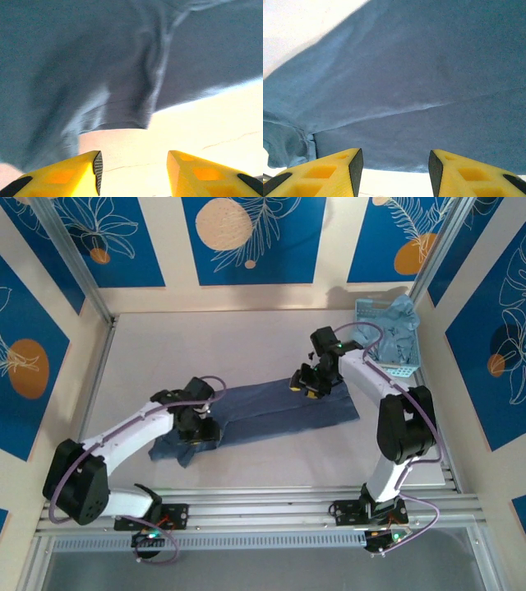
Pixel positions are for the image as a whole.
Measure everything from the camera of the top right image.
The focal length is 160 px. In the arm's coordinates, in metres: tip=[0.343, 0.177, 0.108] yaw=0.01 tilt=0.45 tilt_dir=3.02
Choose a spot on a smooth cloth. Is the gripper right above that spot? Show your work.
Smooth cloth: at (419, 81)
Going straight down, the gripper lands at: (432, 99)
Gap right in the picture ≈ -0.016 m
Gap up in the picture ≈ 0.017 m
Picture right, in the arm's axes = (cos(yaw), sin(yaw)) = (cos(0.01), sin(0.01)) = (1.000, 0.010)
Picture up, in the arm's axes = (-sin(yaw), cos(yaw)) = (-0.010, 1.000)
Move = gap right * picture right + gap up * picture up = -0.016 * (1.000, 0.010) + 0.017 * (-0.010, 1.000) = (-0.016, 0.017) m
Goal = tip + move = (0.343, 0.177) + (-0.016, 0.017) = (0.327, 0.194) m
Distance to move = sqrt((-0.016)^2 + 0.017^2) = 0.023 m
Lined up (within 0.02 m)? 0.023 >= 0.02, so no
